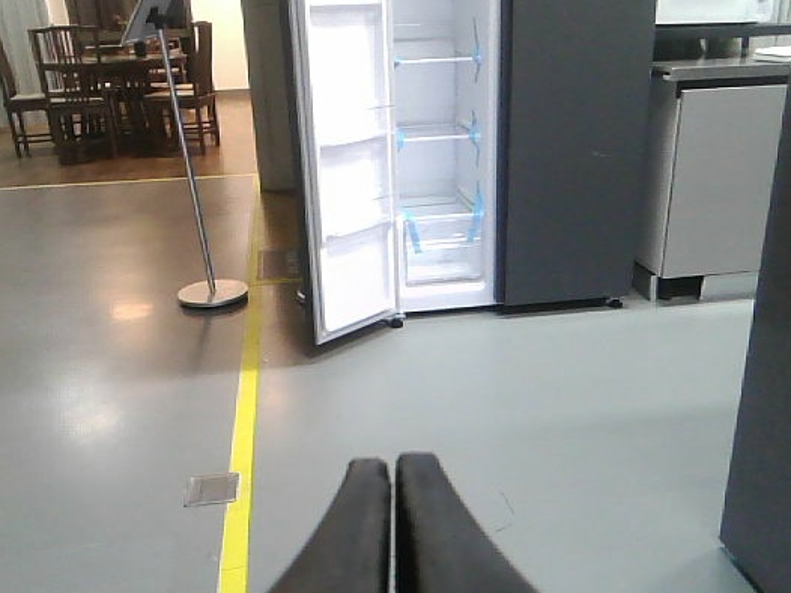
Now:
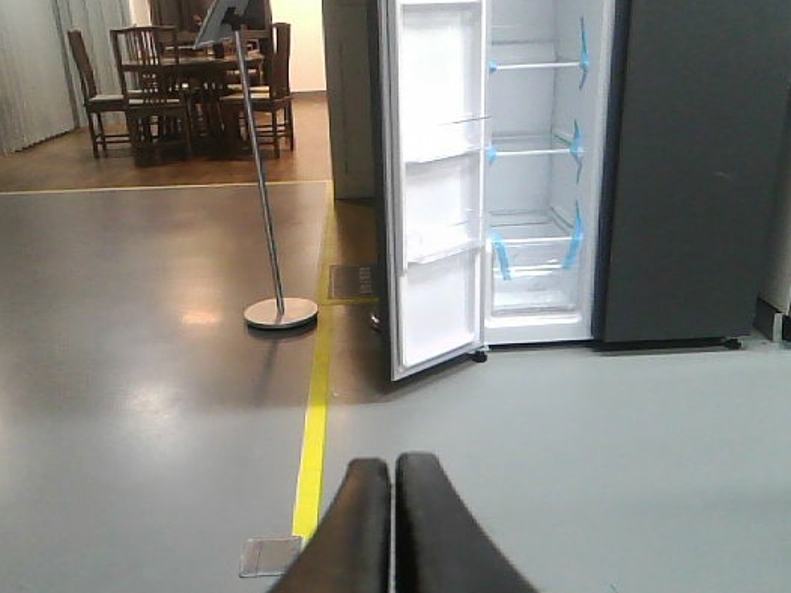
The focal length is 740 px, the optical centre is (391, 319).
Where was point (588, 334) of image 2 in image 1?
[492, 300]
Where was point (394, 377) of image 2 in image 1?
[319, 341]
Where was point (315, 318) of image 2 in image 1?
[245, 296]
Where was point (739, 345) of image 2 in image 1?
[620, 304]
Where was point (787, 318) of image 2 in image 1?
[660, 279]
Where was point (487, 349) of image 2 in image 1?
[403, 316]
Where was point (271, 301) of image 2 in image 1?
[202, 283]
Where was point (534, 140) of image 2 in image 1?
[438, 128]
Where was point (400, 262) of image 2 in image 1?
[319, 236]
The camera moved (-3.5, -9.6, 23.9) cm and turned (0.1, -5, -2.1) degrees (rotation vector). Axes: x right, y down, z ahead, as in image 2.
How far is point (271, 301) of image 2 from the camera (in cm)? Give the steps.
In image 1: (202, 283)
Lens distortion: small
With the camera's turn undone = (202, 283) rotated by (-0.1, 5, 2.1) degrees = (271, 279)
Parallax in y = 279 - 301 = -22 px
Pixels from centre = 279 - 319 = -40 px
Depth = (focal length * move down - pixels from centre * move ahead) / parallax = (740 * (-9.6) - (-40) * 23.9) / (-22) = (-7104 - (-956)) / (-22) = -6148 / (-22) = 279.5 cm
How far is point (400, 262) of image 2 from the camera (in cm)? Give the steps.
In image 1: (319, 236)
Lens distortion: small
With the camera's turn undone = (319, 236) rotated by (-0.1, 5, 2.1) degrees = (387, 236)
Parallax in y = 236 - 262 = -26 px
Pixels from centre = 236 - 319 = -83 px
Depth = (focal length * move down - pixels from centre * move ahead) / parallax = (740 * (-9.6) - (-83) * 23.9) / (-26) = (-7104 - (-1983.7)) / (-26) = -5120.3 / (-26) = 196.9 cm
